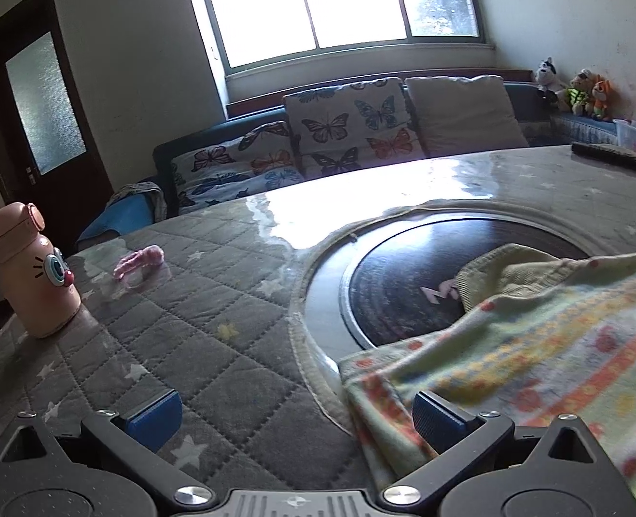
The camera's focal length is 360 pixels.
Which of the two, the point at <93, 41> or the point at <0, 269>, is further from the camera? Format: JSON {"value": "point at <93, 41>"}
Where along the depth axis is the point at <341, 294>, counting from the camera? Report lengths in m. Format: JSON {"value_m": 0.29}
How far into the scene is the point at <162, 340>, counting from the camera? Report lengths in m. Format: JSON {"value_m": 0.27}
Find the distance between the point at <400, 147> and the camera. Report lengths in m. Format: JSON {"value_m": 1.68}
what depth is the point at <120, 110> at
Report lengths in m. Format: JSON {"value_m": 1.68}
Tell me the distance from the viewpoint to the point at <257, 146>. Report lengths in m. Format: JSON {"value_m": 1.68}
